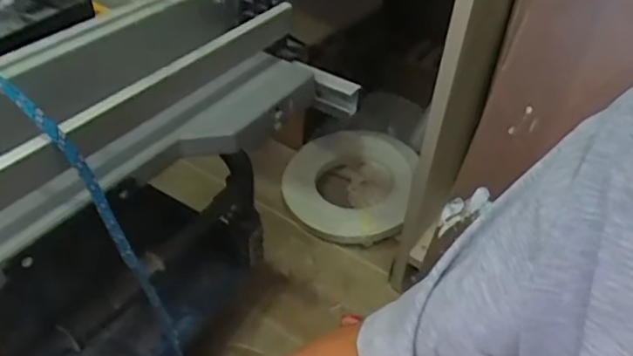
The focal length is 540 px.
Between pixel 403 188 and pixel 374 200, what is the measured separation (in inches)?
2.47

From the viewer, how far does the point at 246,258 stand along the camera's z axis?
2.418 ft

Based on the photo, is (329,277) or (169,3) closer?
(169,3)

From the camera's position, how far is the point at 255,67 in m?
0.596

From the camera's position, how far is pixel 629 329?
0.752 feet

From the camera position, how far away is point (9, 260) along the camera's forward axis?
15.01 inches

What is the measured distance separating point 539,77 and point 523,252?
0.322 m

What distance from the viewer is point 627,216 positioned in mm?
234

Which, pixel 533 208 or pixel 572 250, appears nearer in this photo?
pixel 572 250

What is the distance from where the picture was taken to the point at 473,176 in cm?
62.8

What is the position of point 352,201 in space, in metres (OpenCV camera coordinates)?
(0.072, 0.048, 1.082)

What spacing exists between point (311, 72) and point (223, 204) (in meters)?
0.184

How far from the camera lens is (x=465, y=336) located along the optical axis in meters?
0.299

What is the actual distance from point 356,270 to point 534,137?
1.555 feet

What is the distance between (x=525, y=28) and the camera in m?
0.554

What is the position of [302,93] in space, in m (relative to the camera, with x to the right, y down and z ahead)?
(-0.015, -0.092, 0.596)

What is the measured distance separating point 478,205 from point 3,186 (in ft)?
1.576

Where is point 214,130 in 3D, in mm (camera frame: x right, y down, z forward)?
(-100, -47, 531)

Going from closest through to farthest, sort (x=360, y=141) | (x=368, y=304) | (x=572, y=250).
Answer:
1. (x=572, y=250)
2. (x=368, y=304)
3. (x=360, y=141)

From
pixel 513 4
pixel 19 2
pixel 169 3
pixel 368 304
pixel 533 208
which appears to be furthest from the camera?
pixel 368 304

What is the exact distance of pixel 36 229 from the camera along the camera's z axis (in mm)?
399

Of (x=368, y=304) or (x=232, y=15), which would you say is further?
(x=368, y=304)

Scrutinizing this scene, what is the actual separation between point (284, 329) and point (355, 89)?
440 millimetres
